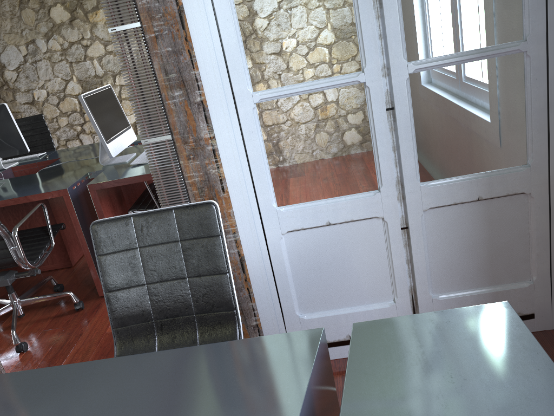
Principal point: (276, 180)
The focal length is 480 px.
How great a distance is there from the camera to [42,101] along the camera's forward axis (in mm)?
4760

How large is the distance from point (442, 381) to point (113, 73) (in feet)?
14.4

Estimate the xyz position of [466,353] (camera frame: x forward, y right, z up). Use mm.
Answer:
(1039, 410, -373)

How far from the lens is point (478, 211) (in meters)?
1.84

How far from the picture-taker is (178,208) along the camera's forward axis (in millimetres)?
1527

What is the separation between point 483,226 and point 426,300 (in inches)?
15.0

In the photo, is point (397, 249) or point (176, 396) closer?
point (176, 396)

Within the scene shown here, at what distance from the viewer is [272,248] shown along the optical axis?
1900mm

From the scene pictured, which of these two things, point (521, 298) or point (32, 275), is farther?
point (32, 275)

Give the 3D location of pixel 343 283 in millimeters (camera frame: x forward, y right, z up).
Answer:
(1961, 271, -416)

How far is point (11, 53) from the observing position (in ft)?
15.1

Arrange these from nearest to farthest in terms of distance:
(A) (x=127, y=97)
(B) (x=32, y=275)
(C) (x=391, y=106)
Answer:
1. (C) (x=391, y=106)
2. (B) (x=32, y=275)
3. (A) (x=127, y=97)

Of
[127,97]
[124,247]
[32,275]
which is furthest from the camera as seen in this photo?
[127,97]

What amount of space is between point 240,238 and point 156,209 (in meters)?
0.45

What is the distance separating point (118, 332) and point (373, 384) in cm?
92

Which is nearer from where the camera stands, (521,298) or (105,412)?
(105,412)

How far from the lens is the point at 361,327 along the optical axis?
1190 mm

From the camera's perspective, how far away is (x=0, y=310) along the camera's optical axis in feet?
9.09

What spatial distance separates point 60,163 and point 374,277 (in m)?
2.56

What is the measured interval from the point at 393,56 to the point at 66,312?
2433mm

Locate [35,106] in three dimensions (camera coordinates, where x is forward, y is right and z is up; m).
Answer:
(4.78, -2.40, 0.74)

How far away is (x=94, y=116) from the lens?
2.92 meters

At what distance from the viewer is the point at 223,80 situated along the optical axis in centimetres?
169
